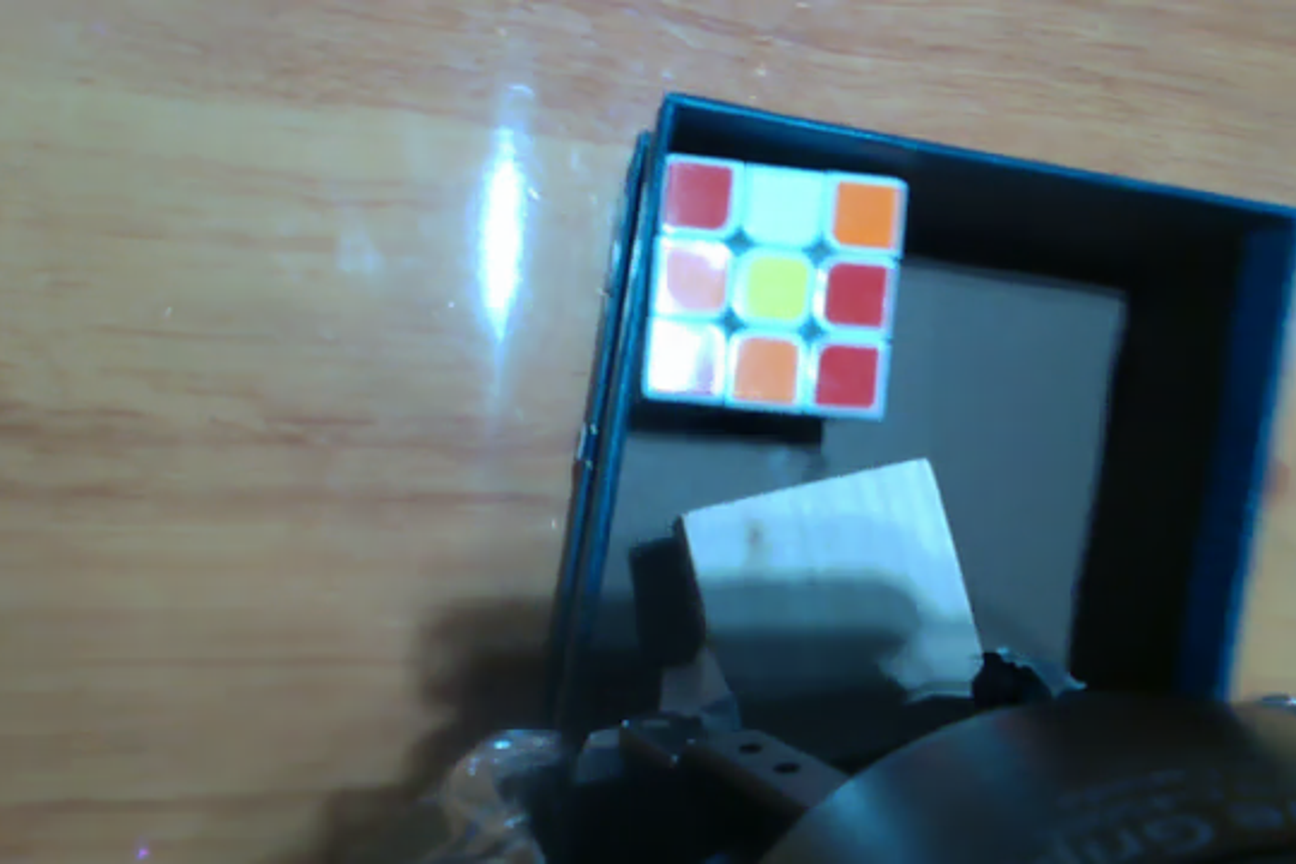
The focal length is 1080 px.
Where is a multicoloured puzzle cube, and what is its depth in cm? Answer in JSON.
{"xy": [778, 250], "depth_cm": 24.5}
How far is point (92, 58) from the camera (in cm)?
27.9
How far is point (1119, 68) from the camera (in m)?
0.318
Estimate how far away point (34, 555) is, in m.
0.281
